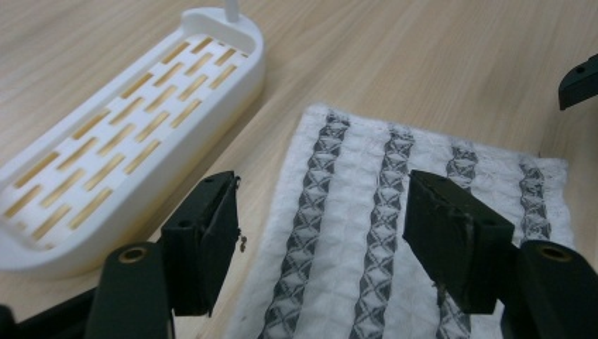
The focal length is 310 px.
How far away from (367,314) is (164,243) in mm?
94

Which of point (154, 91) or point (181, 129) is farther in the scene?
point (154, 91)

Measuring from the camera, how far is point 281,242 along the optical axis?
0.140m

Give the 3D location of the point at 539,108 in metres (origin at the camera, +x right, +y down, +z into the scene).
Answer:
(0.153, -0.039, 0.193)

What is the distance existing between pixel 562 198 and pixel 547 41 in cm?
13.5

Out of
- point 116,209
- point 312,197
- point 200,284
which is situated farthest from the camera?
point 312,197

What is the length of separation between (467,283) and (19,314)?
0.163 m

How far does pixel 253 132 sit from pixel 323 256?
3.08 inches

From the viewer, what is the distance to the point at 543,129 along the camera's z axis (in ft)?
0.607

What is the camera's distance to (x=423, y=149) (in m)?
0.167

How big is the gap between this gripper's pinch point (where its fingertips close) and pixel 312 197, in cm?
3.8

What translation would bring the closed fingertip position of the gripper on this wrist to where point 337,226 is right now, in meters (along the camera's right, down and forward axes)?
(0.009, 0.019, 0.031)

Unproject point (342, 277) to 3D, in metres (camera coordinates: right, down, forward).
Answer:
(0.019, 0.047, 0.134)

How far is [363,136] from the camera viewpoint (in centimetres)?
17.0

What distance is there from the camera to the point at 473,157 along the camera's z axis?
16.6 cm

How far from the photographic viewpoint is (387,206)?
0.150 metres

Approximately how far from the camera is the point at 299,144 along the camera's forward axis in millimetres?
165

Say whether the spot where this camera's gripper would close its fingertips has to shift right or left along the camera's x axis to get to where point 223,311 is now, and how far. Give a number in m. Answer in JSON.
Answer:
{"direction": "left", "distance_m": 0.041}

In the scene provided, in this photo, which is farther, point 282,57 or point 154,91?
point 282,57

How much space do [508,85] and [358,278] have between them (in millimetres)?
168

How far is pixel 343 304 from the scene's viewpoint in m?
0.128

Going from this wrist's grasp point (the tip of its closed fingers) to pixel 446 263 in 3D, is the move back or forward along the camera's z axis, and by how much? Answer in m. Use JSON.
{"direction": "back", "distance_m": 0.038}

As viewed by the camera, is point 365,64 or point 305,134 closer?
point 305,134

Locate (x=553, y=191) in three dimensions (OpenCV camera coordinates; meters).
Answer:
(0.132, 0.011, 0.158)

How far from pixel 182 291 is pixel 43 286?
106 millimetres

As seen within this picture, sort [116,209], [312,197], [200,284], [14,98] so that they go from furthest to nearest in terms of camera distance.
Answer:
[14,98]
[312,197]
[116,209]
[200,284]

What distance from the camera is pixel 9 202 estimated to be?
0.132 metres
